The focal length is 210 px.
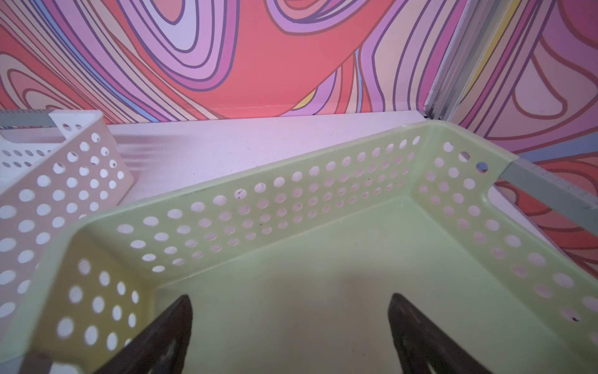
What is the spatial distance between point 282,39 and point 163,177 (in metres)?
0.270

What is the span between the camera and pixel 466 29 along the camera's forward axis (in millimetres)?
326

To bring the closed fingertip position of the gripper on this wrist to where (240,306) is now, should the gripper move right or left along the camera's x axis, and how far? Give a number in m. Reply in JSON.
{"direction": "left", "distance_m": 0.035}

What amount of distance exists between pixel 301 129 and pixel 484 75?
0.961ft

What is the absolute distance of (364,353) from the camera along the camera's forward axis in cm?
14.1

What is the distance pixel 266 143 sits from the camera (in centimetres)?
32.3

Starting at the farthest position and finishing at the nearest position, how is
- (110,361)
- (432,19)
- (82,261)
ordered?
1. (432,19)
2. (82,261)
3. (110,361)

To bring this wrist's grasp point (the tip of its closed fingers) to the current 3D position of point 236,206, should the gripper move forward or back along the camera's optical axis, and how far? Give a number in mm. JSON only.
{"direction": "forward", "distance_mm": 63}

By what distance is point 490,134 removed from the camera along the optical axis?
0.318 m

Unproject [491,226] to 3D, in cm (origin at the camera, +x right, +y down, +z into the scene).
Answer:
(16.4, 3.0, 16.7)

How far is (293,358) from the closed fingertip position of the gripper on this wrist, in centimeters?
7.4

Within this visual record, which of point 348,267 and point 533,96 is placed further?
point 533,96

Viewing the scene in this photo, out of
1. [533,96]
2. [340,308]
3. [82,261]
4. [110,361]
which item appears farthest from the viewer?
[533,96]

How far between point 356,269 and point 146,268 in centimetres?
16.5

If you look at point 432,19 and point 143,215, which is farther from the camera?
point 432,19

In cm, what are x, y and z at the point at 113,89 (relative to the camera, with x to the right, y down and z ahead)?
(-31.6, -16.6, 38.1)

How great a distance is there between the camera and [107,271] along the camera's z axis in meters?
0.133

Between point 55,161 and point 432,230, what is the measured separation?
33.9 centimetres

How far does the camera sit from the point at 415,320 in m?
0.074

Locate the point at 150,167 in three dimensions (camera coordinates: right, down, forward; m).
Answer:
(-0.189, -0.024, 0.289)

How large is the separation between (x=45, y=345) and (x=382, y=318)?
187mm

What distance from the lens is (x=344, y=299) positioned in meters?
0.164

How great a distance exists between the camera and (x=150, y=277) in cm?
16.2

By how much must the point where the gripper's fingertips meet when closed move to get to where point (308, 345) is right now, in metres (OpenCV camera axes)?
(0.016, 0.053, 0.051)

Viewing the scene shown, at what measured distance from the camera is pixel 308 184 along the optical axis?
6.85 inches

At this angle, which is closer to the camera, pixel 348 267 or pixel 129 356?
pixel 129 356

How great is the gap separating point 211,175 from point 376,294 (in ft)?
0.732
